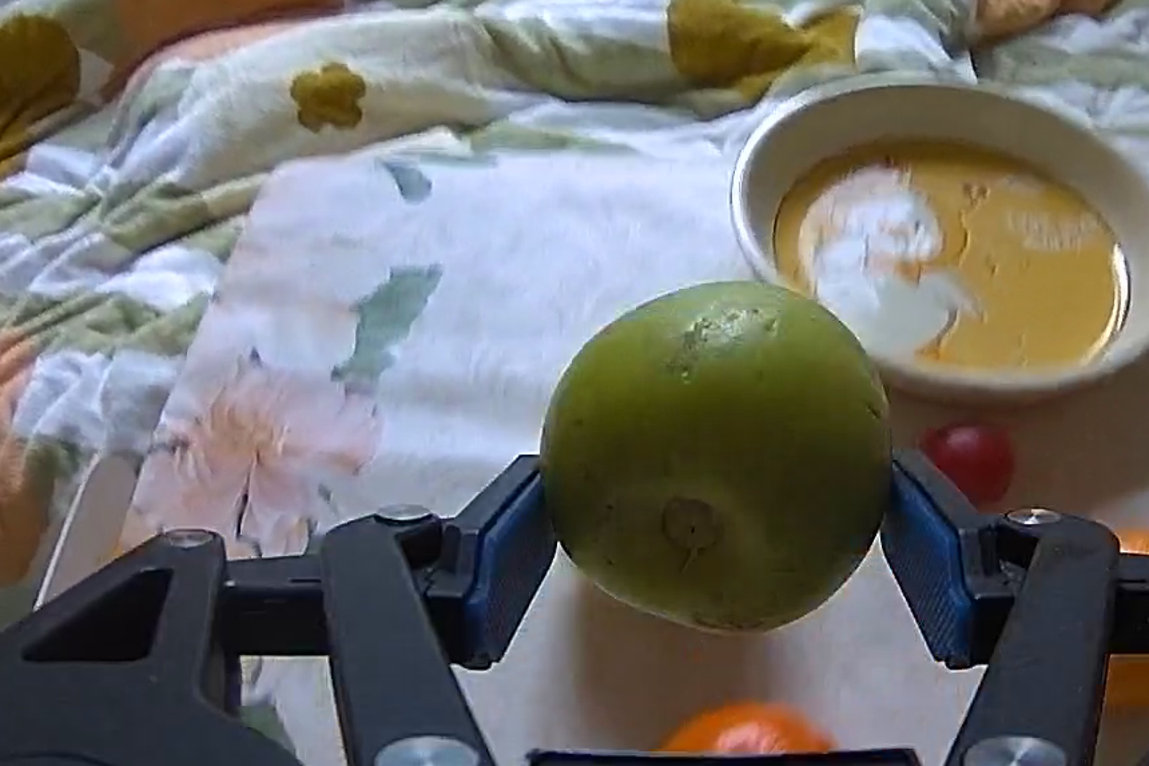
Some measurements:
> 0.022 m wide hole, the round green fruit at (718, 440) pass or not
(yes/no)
no
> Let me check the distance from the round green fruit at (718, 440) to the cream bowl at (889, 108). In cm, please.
37.9 cm
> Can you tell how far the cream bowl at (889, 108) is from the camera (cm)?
47.5 cm
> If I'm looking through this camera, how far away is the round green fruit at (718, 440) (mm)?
117 mm
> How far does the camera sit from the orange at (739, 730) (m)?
0.239 m
